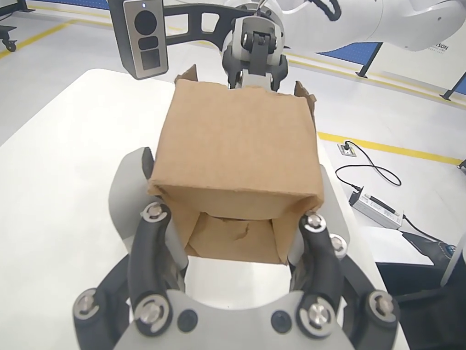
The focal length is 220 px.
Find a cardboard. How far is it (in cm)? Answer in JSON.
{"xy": [236, 173], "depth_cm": 9.4}
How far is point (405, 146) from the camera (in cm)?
187.5
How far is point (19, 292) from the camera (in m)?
0.201
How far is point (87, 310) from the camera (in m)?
0.066
